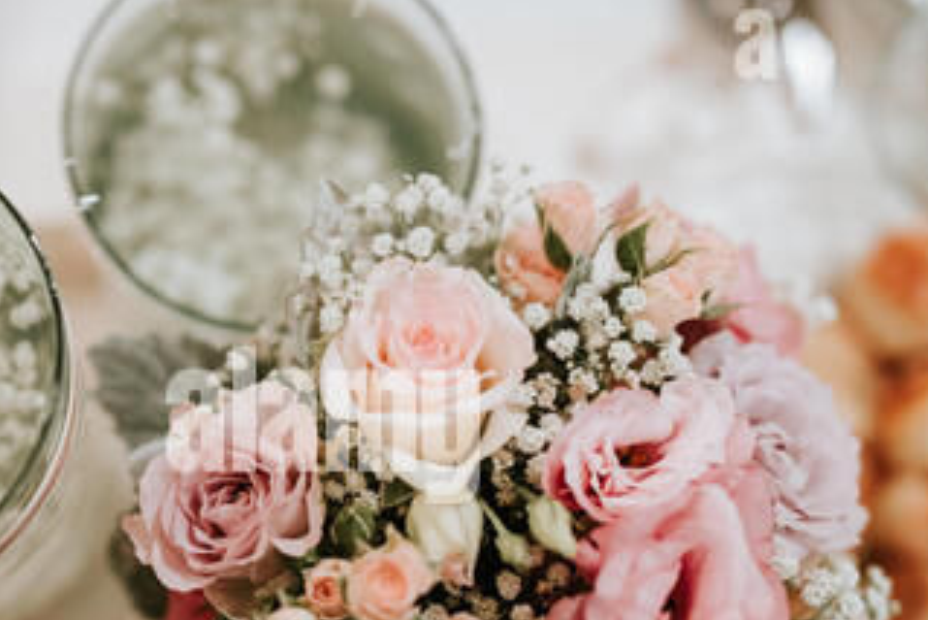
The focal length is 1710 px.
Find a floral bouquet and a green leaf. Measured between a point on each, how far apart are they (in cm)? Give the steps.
Floral bouquet: pixel (510, 545), depth ≈ 46.1 cm
Green leaf: pixel (146, 379), depth ≈ 57.7 cm
Offset in the image plane ≈ 12.1 cm
Depth offset = 57.7 - 46.1 = 11.6 cm
Straight-line distance = √(offset in the image plane² + depth offset²) = √(12.1² + 11.6²) = 16.8 cm
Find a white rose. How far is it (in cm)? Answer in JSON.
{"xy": [429, 371], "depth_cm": 44.4}
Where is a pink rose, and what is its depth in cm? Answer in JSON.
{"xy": [670, 612], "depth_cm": 45.0}
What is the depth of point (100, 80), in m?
0.641
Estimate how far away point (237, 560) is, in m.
0.465
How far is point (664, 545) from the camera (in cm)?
44.5
